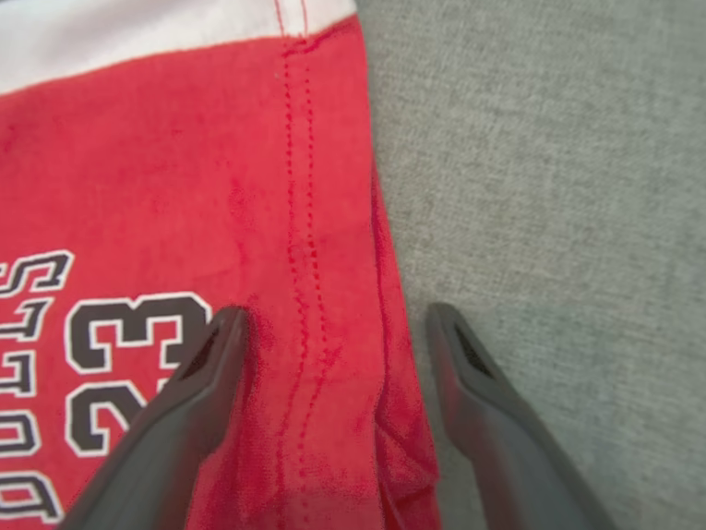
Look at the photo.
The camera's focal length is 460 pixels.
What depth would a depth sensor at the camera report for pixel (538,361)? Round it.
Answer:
about 0.10m
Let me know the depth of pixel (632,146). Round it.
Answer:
about 0.11m
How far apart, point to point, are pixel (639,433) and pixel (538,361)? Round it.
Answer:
about 0.02m
